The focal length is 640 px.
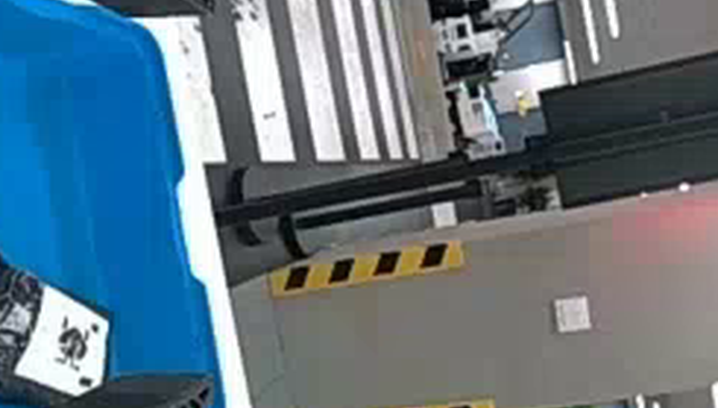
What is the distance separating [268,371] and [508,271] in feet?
3.238

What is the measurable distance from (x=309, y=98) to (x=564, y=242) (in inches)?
67.76

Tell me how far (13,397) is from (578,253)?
7.159ft

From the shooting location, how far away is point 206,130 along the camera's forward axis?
2385 millimetres

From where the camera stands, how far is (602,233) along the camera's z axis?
230.3 centimetres

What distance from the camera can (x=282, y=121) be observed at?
121.75 inches

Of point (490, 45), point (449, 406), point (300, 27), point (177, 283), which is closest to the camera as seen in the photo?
point (177, 283)

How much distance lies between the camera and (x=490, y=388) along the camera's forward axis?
2.447m

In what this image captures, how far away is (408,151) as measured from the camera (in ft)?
20.594

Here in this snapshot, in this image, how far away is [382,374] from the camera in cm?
255.2

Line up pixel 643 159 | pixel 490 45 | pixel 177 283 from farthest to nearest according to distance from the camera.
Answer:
pixel 490 45 > pixel 643 159 > pixel 177 283

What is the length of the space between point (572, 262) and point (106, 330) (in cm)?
211.7

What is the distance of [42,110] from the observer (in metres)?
0.499

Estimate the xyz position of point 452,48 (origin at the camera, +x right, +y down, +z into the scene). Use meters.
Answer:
(1.458, -2.389, 9.634)

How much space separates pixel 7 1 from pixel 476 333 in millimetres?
2243

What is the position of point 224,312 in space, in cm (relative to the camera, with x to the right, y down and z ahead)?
(-14.2, 11.7, 71.7)

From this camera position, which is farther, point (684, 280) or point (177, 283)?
point (684, 280)

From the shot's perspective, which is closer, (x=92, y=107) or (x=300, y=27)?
(x=92, y=107)

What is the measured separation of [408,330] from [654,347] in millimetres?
943

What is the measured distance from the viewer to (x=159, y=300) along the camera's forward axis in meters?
0.522

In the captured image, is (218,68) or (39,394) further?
(218,68)

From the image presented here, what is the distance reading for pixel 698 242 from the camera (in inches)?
87.11

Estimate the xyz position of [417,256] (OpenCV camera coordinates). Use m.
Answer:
(0.237, 0.206, 2.491)
